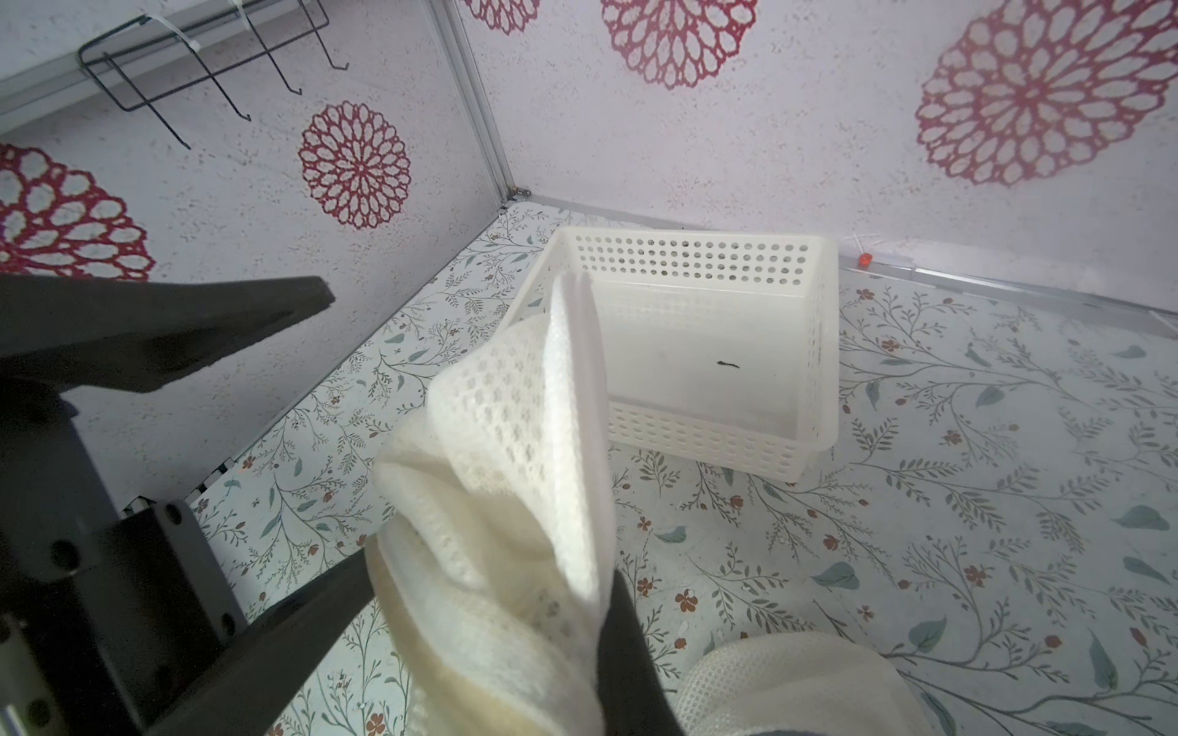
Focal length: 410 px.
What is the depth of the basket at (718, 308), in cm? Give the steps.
Actual size ≈ 26.3 cm
Edges: (665, 452), (674, 230)
Size in pixels = √((674 − 665)² + (452 − 230)²) = 222 px
Depth = focal length × actual size / size in pixels = 410 × 26.3 / 222 = 48.6 cm
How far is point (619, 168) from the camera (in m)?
0.691
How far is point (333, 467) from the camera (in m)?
0.512
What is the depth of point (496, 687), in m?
0.066
